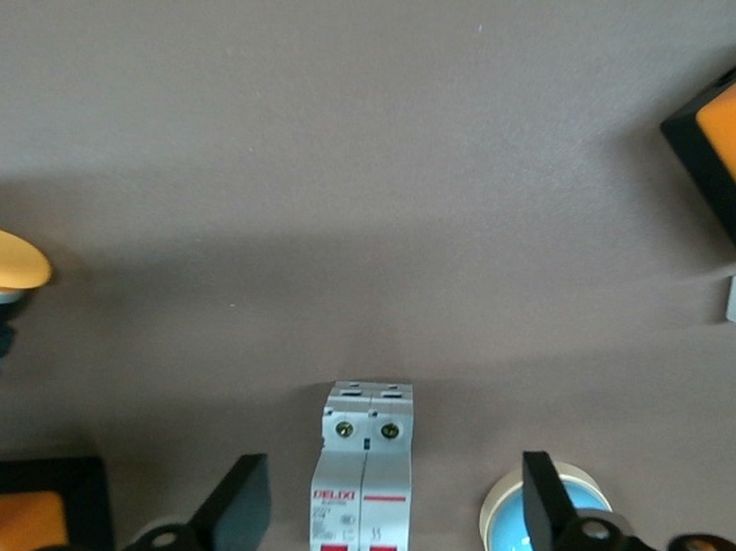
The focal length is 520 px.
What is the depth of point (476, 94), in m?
0.225
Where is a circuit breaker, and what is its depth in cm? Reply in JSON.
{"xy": [363, 491], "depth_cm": 18.3}
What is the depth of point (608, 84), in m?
0.226
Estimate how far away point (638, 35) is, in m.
0.223
